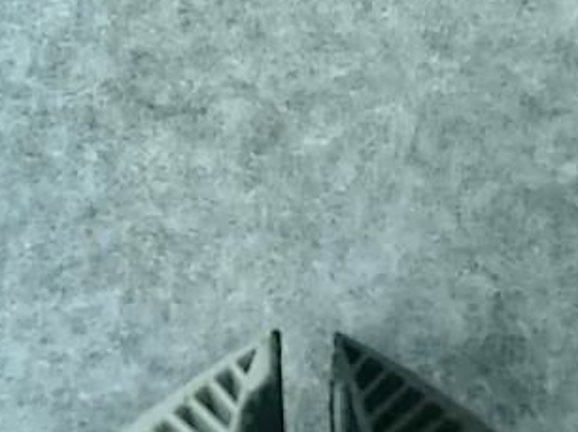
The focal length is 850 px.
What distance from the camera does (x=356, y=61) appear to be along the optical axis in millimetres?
151

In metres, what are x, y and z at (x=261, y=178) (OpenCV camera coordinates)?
(-0.005, -0.006, 0.147)

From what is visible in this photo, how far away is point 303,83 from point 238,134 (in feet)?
0.048

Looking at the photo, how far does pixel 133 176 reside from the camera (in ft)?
0.488

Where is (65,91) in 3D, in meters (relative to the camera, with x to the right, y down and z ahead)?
(-0.038, -0.021, 0.153)

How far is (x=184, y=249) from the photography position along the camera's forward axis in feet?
0.476

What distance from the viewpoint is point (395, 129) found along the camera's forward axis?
0.148m

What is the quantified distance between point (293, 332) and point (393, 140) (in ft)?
0.124

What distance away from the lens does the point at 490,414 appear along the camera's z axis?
0.444 ft

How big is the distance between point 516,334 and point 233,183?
5.4 cm

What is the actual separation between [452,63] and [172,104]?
0.049 meters

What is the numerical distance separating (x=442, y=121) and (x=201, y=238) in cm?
4.6

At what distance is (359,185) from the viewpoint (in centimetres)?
14.6

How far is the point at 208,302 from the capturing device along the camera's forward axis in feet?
0.468

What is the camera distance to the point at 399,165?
0.146m

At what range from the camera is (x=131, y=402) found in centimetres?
13.9

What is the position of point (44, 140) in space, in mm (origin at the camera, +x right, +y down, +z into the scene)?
(-41, -13, 151)

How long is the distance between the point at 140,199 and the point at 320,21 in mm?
44
